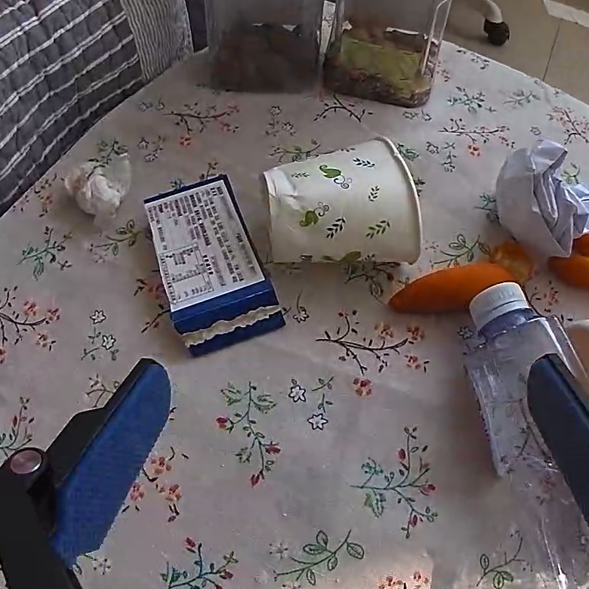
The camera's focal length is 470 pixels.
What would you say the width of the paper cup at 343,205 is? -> 8.0 cm
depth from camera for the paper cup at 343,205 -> 24.5 cm
